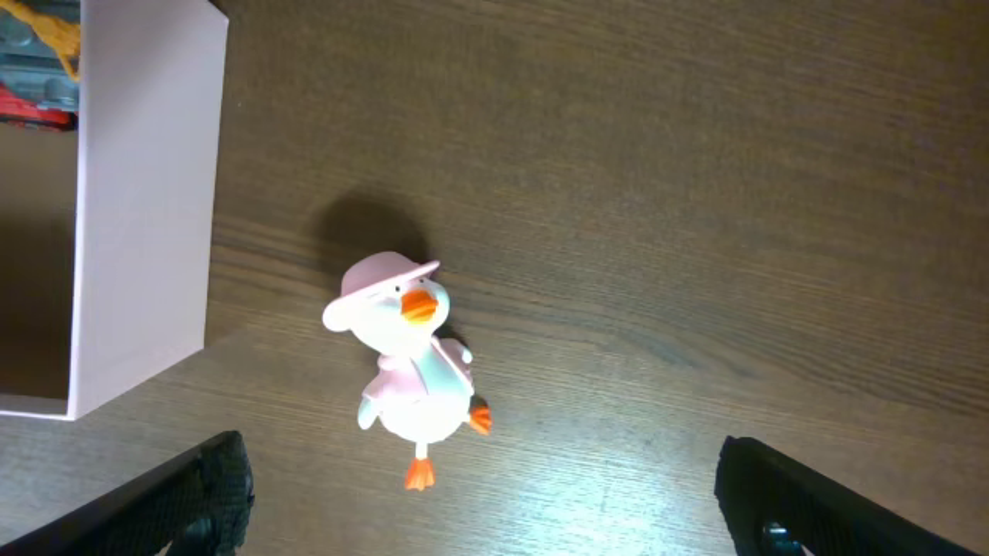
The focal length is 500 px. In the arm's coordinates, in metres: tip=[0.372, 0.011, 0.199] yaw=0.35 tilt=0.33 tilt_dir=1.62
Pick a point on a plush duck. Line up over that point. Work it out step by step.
Plush duck: at (390, 308)
Going straight down, the gripper lands at: (457, 296)
Error right in the picture ≈ -0.034 m
Error up in the picture ≈ 0.002 m
Picture right, in the arm's axes = (cos(yaw), sin(yaw)) = (cos(0.35), sin(0.35)) = (0.939, 0.343)
Picture up, in the arm's axes = (-sin(yaw), cos(yaw)) = (-0.343, 0.939)
Move = error right × picture right + error up × picture up = -0.034 × (0.939, 0.343) + 0.002 × (-0.343, 0.939) = (-0.033, -0.010) m
New position = tip + move = (0.372, 0.011) + (-0.033, -0.010) = (0.339, 0.001) m
Length of the move = √((-0.033)² + (-0.010)²) = 0.034 m
Lined up before moving (within 0.02 m)? 0.034 ≥ 0.02, so no
